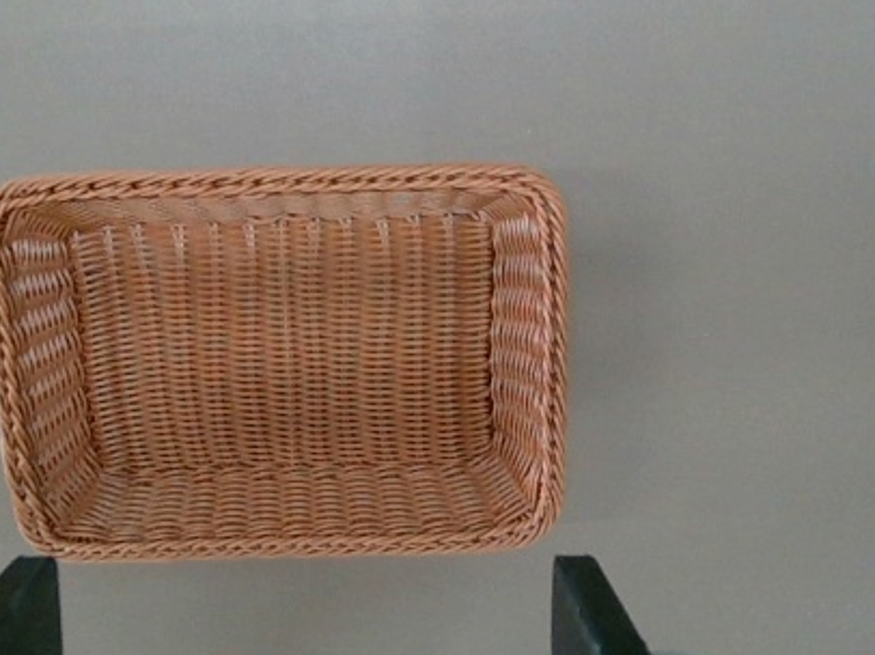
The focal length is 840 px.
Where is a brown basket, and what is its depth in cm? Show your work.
Position in the image: (251, 363)
Endpoints: (270, 172), (278, 555)
Size in pixels = sqrt((278 - 270)**2 + (555 - 172)**2) = 383 px
Physical size ~ 23.9 cm
Distance from the camera = focal length * physical size / size in pixels = 840 * 23.9 / 383 = 52.4 cm
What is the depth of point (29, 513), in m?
0.52
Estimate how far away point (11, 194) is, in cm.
47.6
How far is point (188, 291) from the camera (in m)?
0.55
